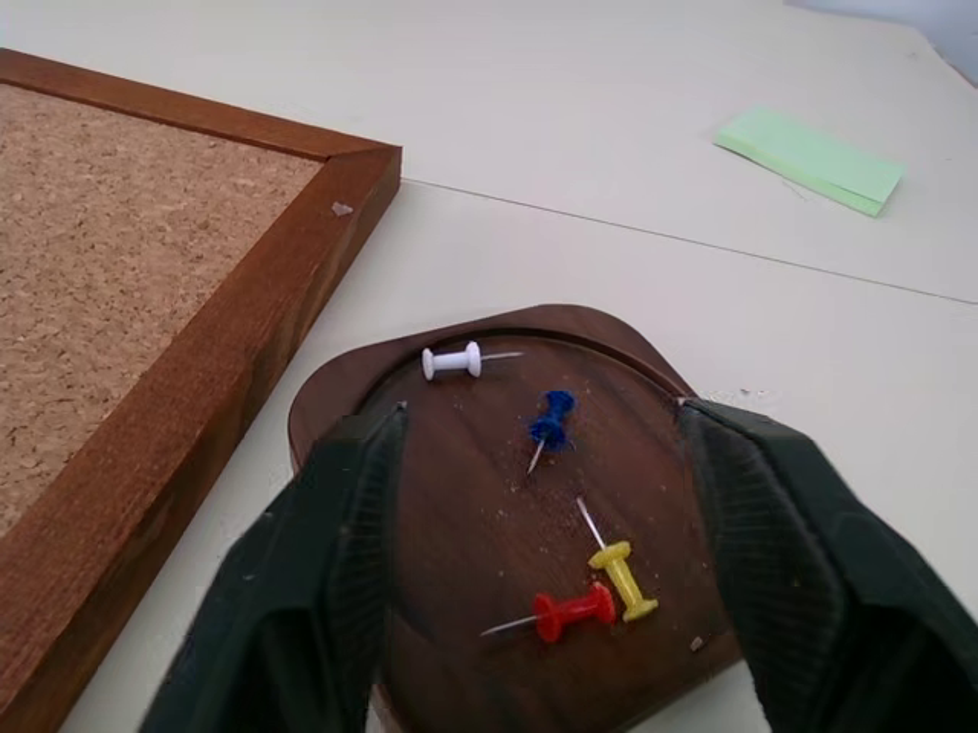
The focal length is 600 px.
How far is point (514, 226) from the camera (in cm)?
20.6
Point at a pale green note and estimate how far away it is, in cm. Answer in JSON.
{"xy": [780, 144], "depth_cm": 28.8}
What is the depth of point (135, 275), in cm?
14.2
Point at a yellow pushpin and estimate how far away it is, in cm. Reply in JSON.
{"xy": [608, 558], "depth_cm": 12.0}
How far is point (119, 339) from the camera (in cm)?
12.8
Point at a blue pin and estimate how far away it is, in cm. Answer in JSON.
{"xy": [547, 434], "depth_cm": 14.4}
